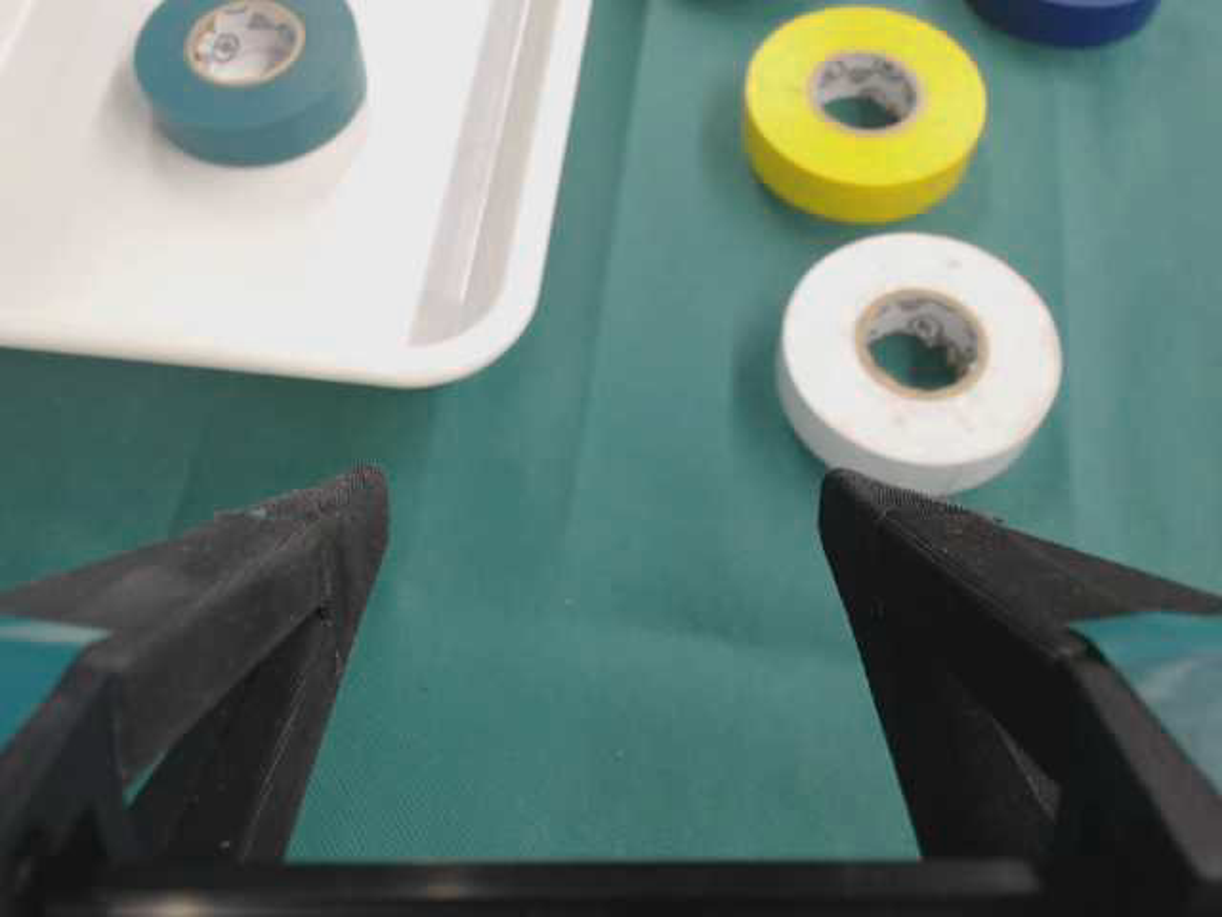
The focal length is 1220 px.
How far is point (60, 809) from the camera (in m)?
0.089
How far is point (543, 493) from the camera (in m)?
0.340
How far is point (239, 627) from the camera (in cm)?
11.6
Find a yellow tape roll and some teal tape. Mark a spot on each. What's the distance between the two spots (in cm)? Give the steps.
Yellow tape roll: at (846, 172), depth ≈ 37.1 cm
Teal tape: at (252, 81), depth ≈ 38.3 cm
Difference in the image plane ≈ 18.8 cm
Depth difference = 38.3 - 37.1 = 1.2 cm
Distance = √(difference in the image plane² + depth difference²) = √(18.8² + 1.2²) = 18.8 cm
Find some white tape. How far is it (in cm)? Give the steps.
Location: (930, 287)
Edges: (785, 323), (1053, 399)
Size in the image = √((1053 - 785)² + (399 - 323)²) = 279 px
Real size ≈ 7.6 cm
Distance from the camera = focal length × real size / size in the image = 1220 × 7.6 / 279 = 33.2 cm
